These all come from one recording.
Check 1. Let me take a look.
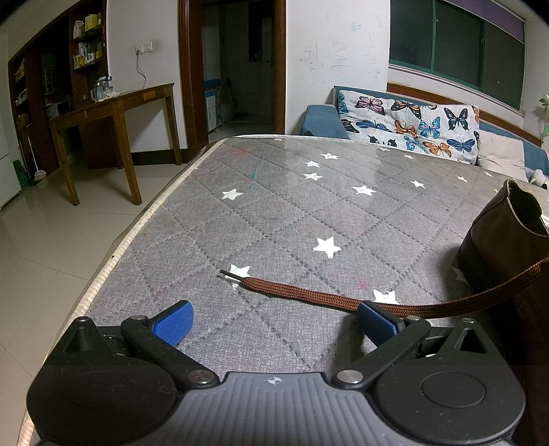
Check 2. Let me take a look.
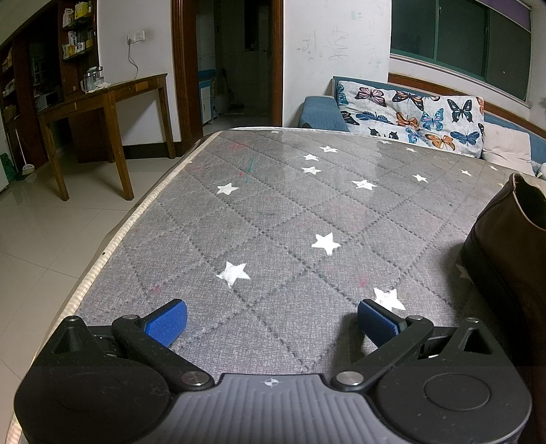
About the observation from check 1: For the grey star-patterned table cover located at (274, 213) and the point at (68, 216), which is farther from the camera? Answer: point at (68, 216)
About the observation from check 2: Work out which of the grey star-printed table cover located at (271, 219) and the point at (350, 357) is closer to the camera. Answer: point at (350, 357)
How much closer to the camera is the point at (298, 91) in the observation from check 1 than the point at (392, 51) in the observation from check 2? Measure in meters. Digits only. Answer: 0.31
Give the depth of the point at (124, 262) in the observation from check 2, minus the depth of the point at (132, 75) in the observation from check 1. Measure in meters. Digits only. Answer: -1.48
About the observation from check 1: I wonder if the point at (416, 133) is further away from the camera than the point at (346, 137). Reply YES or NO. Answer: YES
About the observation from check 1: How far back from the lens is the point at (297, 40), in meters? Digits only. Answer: 1.44
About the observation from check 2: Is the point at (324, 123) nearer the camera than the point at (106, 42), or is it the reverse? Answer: point at (324, 123)
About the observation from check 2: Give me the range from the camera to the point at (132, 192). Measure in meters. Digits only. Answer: 1.67
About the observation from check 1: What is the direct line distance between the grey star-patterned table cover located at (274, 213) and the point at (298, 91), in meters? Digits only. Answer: 1.84
